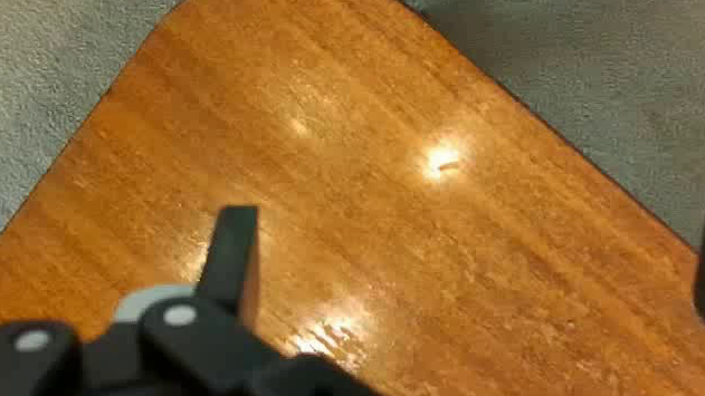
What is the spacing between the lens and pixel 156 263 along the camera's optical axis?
0.622m

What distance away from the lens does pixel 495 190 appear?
569 mm

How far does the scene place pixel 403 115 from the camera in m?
0.565

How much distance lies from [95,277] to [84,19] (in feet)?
2.884

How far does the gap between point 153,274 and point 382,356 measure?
183 millimetres

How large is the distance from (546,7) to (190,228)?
85.0 centimetres

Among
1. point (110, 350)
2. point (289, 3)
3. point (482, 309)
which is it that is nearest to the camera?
point (110, 350)

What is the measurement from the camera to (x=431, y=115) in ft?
1.846

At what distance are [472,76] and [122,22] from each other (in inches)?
38.39

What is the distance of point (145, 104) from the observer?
0.589 m

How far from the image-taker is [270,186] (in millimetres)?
592

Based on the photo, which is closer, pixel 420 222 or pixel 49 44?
pixel 420 222

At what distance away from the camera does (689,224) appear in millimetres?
1333

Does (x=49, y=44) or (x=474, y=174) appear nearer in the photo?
(x=474, y=174)

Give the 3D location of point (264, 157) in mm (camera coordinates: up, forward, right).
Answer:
(29, 587, -64)

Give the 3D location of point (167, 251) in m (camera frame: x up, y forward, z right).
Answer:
(-0.040, 0.618, -0.140)

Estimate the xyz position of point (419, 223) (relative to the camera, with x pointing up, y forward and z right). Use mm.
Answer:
(-18, 583, 47)

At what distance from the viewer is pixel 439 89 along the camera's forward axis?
21.95 inches

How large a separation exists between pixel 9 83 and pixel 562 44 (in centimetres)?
95.7

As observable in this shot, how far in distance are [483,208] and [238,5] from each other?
221mm

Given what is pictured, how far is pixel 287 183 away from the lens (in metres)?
0.590

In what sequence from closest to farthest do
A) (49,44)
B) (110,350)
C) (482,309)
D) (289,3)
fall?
(110,350), (289,3), (482,309), (49,44)
